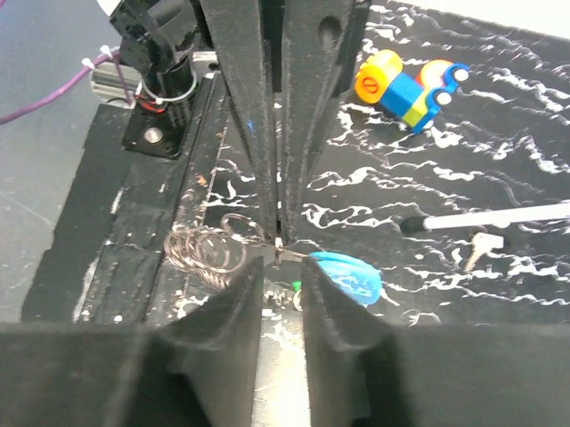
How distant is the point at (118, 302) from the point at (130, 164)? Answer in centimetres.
16
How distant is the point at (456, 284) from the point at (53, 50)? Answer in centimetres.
59
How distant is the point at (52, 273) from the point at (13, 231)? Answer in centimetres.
7
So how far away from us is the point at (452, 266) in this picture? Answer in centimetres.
42
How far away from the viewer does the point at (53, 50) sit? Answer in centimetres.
46
